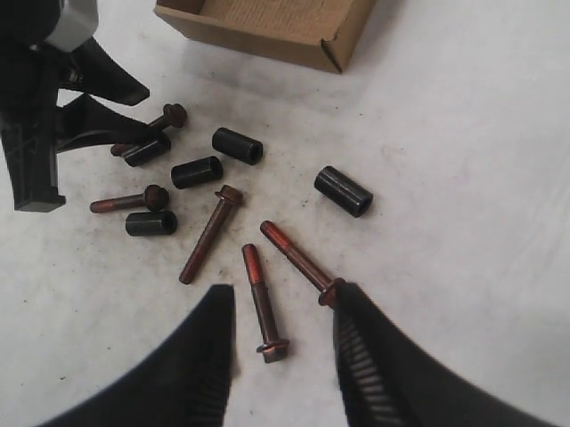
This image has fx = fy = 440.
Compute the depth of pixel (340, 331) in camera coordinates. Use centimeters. 10.8 centimeters.
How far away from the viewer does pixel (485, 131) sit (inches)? 9.9 inches.
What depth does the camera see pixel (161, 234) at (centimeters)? 31.5 centimeters.
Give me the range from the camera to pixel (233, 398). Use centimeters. 27.2 centimeters.
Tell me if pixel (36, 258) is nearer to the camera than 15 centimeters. No.
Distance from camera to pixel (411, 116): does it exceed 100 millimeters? Yes.
